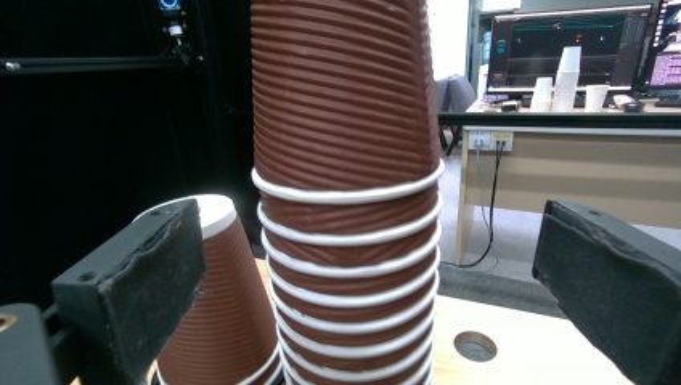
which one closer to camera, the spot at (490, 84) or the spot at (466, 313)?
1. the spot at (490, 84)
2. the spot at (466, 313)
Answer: 2
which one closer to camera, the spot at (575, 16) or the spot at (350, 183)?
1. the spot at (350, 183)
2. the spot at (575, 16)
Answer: 1
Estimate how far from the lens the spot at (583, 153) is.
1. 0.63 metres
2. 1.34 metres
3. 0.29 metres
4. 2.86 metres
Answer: 2
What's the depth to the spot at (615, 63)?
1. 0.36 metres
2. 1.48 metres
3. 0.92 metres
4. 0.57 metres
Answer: 2
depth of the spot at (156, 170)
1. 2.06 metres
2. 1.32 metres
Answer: 2
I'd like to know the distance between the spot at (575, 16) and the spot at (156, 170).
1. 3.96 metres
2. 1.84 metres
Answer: 2
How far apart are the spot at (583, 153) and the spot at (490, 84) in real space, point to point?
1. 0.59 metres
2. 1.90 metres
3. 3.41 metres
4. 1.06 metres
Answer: 1
